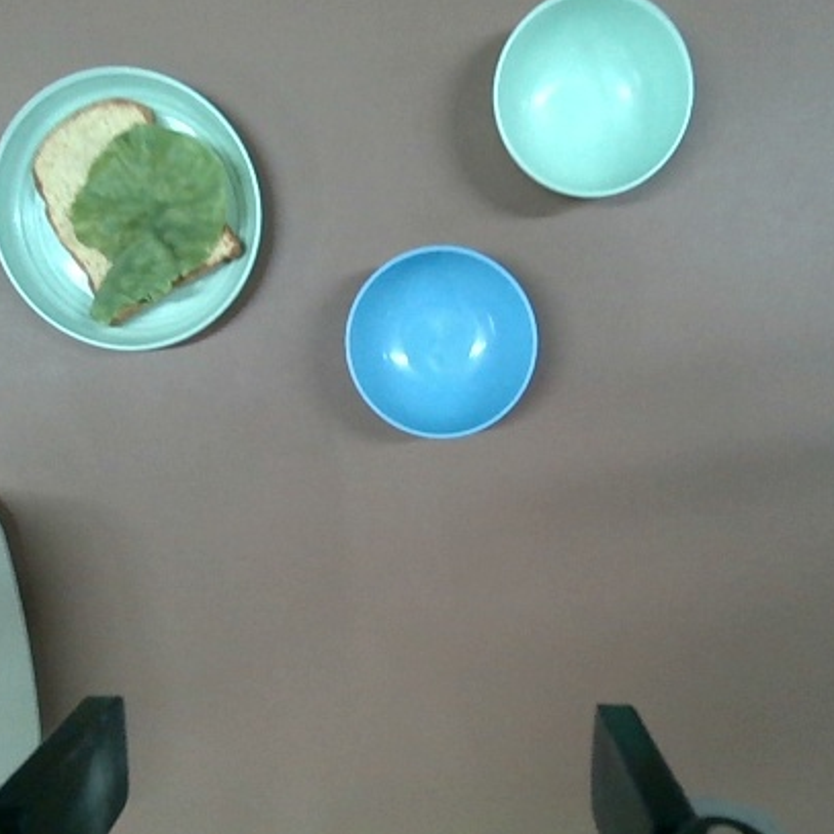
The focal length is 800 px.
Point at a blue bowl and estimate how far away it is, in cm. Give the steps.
Position in the image: (443, 343)
Endpoints: (345, 342), (537, 342)
Size in pixels = 537 − 345 = 192 px
Real size ≈ 13.7 cm
Distance from the camera = focal length × real size / size in pixels = 800 × 13.7 / 192 = 57.1 cm
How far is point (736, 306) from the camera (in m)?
0.61
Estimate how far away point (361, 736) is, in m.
0.67
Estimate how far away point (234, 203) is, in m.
0.59
